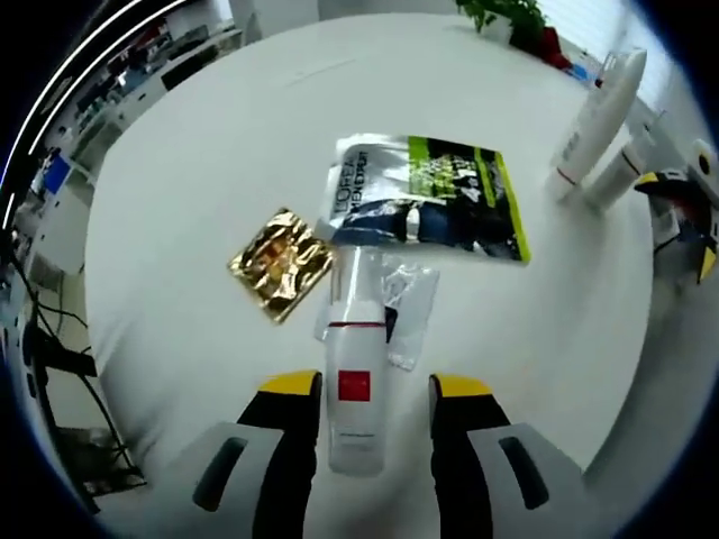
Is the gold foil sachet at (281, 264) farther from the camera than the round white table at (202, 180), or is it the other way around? The round white table.
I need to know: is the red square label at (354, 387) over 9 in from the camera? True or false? False.
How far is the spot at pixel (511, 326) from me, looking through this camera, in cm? 13.6 cm.
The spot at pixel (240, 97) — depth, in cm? 27.4 cm.
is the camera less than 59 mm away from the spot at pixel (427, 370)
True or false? False.
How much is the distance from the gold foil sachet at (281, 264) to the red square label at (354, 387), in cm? 9.8 cm.
